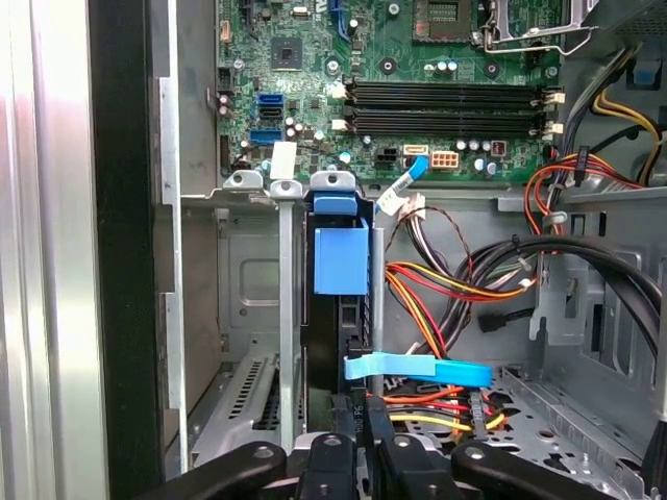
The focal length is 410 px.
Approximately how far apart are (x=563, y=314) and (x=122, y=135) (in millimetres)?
268

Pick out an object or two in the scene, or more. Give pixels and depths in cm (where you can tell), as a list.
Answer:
- blue flat cable (416, 369)
- disk (341, 261): 16.1 cm

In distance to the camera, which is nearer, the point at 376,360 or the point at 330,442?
the point at 330,442

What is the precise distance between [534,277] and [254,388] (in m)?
0.192

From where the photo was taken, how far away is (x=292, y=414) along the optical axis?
0.553 ft

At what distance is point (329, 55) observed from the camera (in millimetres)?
289

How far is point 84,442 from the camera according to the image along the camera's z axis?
327 millimetres

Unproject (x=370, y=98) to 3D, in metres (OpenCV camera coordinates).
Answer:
(0.026, -0.109, 0.285)

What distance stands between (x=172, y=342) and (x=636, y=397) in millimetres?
240

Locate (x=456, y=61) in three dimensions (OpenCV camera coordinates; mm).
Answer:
(88, -138, 291)

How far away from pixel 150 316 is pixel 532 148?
27.8 cm

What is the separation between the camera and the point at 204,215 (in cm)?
27.6

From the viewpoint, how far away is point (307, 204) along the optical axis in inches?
6.47

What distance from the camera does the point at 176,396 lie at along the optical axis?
153 mm

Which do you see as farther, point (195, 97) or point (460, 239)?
point (460, 239)

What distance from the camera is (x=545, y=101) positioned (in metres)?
0.282

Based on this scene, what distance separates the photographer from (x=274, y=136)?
28.8 centimetres

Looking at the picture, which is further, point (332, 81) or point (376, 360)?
point (332, 81)
